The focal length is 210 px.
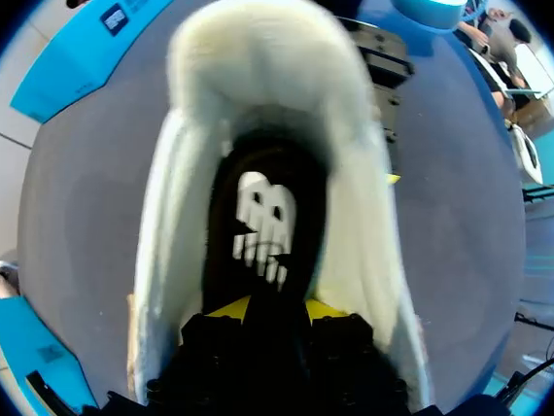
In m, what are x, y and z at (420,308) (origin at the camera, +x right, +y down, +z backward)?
(0.119, 0.082, -0.125)

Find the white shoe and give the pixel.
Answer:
[177,224]

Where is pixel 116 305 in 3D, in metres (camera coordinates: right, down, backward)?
(-0.153, 0.090, -0.133)

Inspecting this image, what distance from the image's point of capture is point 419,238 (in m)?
0.135

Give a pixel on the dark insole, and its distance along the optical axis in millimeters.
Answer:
[259,220], 97 millimeters

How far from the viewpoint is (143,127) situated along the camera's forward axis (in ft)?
0.526

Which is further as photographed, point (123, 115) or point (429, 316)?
point (123, 115)

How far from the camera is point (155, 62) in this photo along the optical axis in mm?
178

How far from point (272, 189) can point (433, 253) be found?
5.69 inches

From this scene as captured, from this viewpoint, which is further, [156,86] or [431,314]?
[156,86]

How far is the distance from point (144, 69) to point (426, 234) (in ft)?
1.173

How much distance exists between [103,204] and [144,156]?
2.61 inches

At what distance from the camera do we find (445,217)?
0.446 feet

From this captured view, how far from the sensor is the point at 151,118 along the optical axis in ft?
0.530

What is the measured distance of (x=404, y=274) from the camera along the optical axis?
0.131m

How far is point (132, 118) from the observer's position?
164mm

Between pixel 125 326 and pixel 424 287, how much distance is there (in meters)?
0.269

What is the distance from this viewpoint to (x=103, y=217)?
0.148 m

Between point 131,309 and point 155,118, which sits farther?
point 155,118
